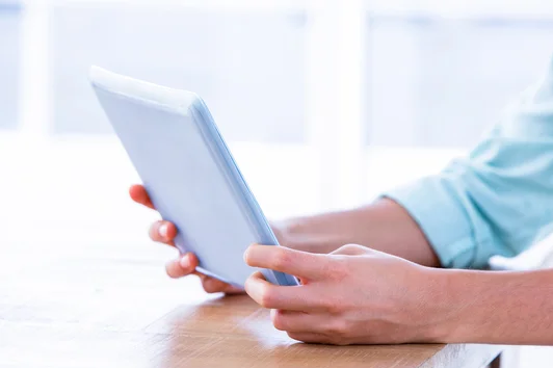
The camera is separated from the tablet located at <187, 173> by 45.4 inches.
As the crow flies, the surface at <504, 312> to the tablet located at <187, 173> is 11.2 inches.
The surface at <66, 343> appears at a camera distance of 42.2 inches.
